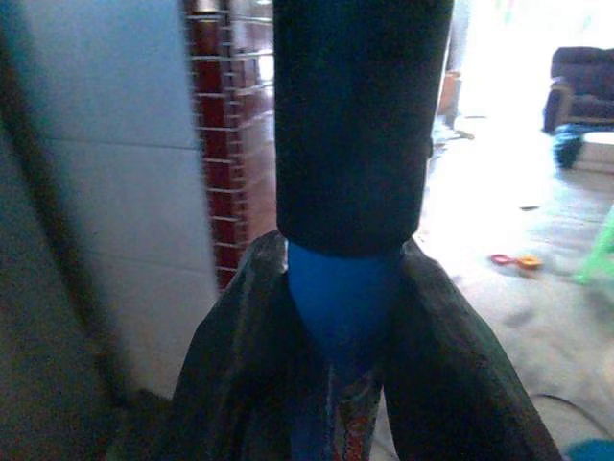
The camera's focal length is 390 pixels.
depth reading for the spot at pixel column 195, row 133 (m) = 0.573
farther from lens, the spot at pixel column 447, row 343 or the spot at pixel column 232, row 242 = spot at pixel column 232, row 242
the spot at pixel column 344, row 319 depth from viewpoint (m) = 0.066
